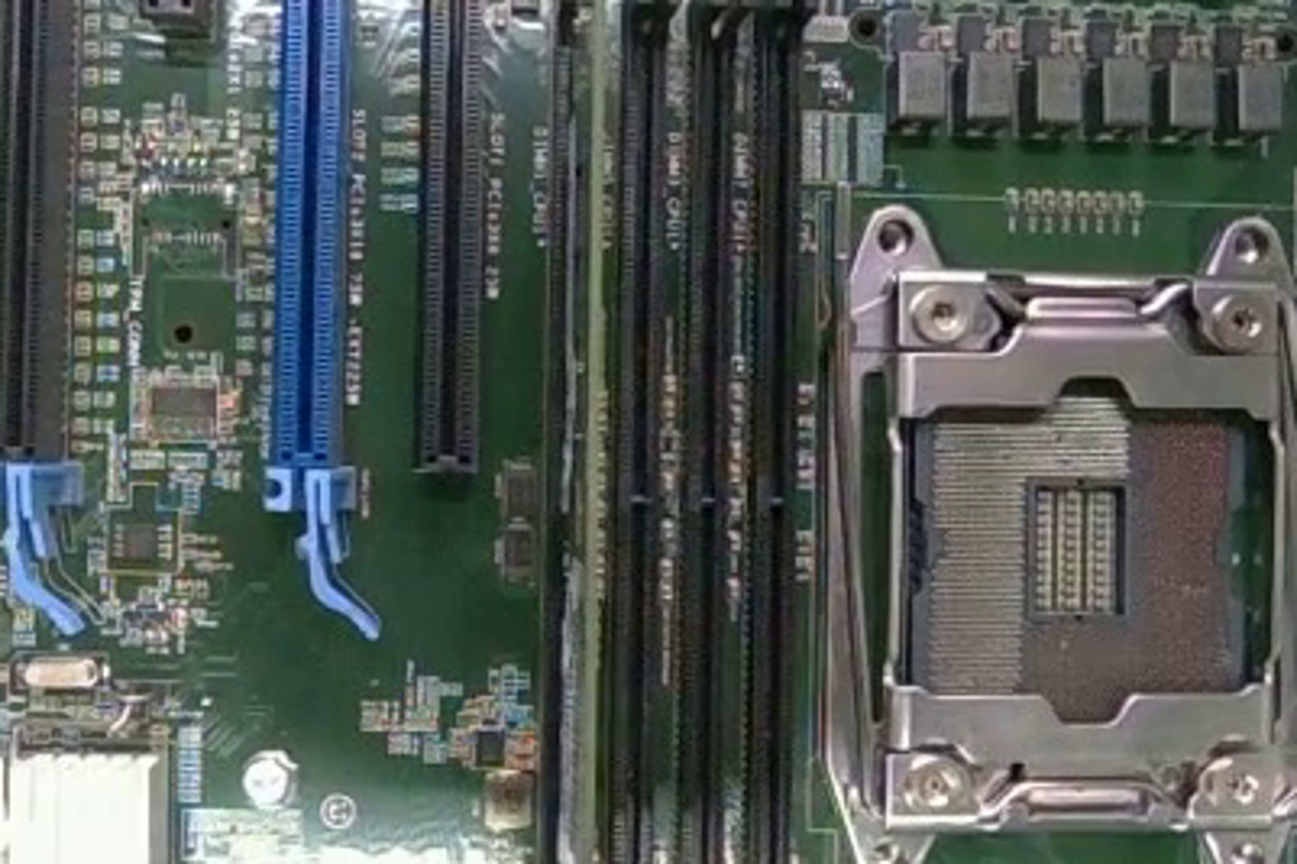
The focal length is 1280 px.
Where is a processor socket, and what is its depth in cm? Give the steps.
Location: (1085, 580)
Edges: (1091, 276), (1091, 830)
Span in pixels = 830 - 276 = 554 px
Physical span ~ 8.4 cm
Distance = focal length * physical span / span in pixels = 1280 * 8.4 / 554 = 19.4 cm
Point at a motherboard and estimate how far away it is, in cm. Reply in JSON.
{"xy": [357, 296], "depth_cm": 19.3}
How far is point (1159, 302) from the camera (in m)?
0.194
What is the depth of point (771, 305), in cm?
19.3
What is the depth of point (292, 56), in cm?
18.8
